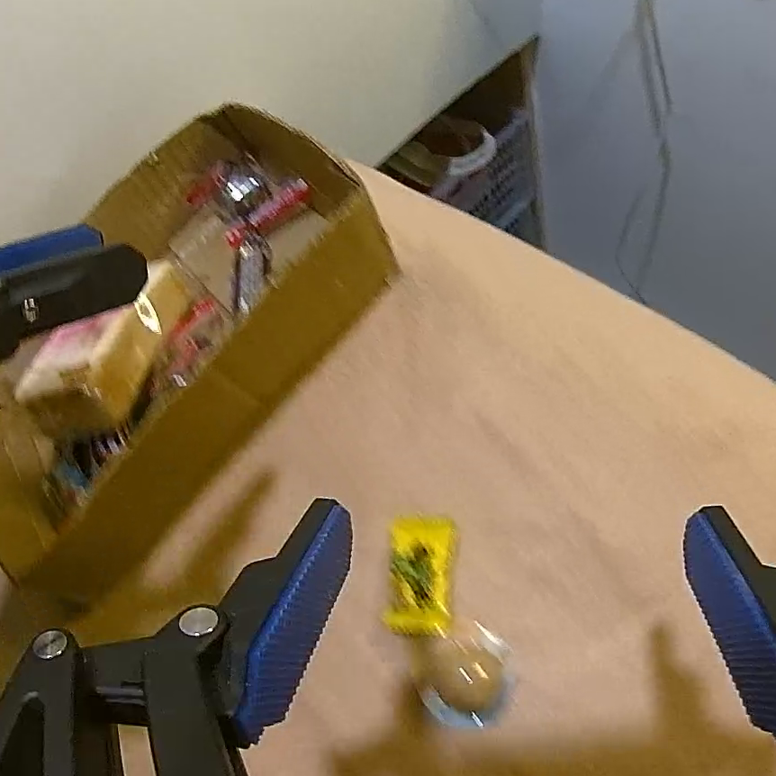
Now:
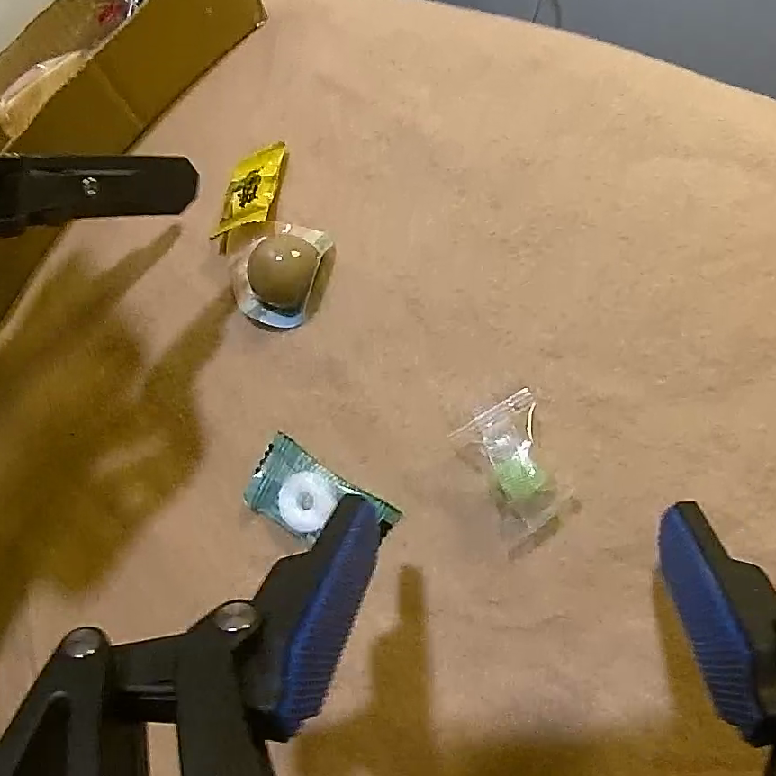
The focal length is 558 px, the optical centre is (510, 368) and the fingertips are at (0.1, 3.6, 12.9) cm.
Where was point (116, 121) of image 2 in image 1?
[226, 405]
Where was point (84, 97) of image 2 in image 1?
[196, 395]
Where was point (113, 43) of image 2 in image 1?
[238, 339]
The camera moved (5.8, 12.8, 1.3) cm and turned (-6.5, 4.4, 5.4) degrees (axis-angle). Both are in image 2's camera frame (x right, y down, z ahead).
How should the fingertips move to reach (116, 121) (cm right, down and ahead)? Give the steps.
Match in image 1: (226, 405)
Lens distortion: too large to triangulate
Estimated depth ≈ 20.3 cm
Right of the camera ≈ -19.4 cm
Down from the camera ≈ -12.2 cm
From the fingertips = (right, down, depth) − fingertips = (-19.4, -12.2, 20.3) − (0.1, 3.6, 12.9) = (-19.5, -15.8, 7.4) cm
Between the fingers? no
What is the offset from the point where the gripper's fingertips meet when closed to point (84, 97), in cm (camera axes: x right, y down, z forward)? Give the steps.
Match in image 1: (196, 395)
Lens distortion: too large to triangulate
Estimated depth ≈ 17.8 cm
Right of the camera ≈ -19.8 cm
Down from the camera ≈ -12.6 cm
From the fingertips = (right, down, depth) − fingertips = (-19.8, -12.6, 17.8) − (0.1, 3.6, 12.9) = (-19.9, -16.2, 4.9) cm
Between the fingers? no
